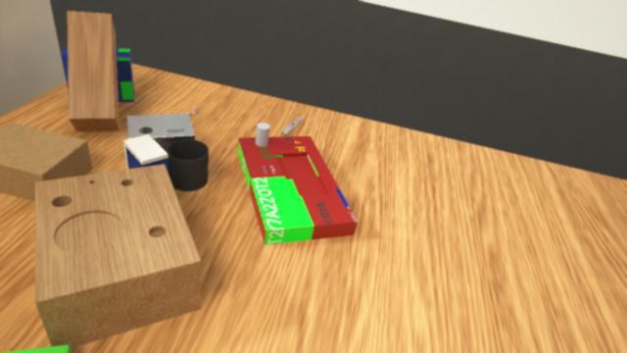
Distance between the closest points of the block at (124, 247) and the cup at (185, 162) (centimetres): 3.6 cm
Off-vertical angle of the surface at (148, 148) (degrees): 90°
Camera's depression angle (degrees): 35°
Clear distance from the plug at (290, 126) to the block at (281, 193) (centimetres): 3.1 cm
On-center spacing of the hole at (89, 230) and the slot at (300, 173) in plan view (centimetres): 24.9 cm
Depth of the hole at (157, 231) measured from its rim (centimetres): 0.6 cm
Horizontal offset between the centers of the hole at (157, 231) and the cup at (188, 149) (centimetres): 15.5 cm
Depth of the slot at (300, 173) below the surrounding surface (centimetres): 0.5 cm
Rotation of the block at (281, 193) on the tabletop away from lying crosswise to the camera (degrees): 73°
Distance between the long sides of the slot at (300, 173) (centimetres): 4.5 cm
